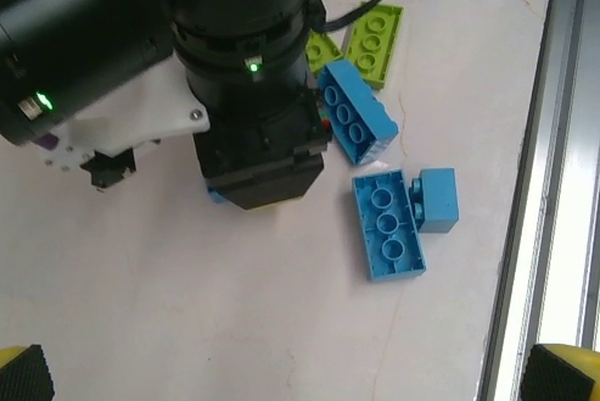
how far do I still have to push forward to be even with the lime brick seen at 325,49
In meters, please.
0.288
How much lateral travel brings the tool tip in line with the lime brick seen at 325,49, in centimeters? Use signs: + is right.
3.3
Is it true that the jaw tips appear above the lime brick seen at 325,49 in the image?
no
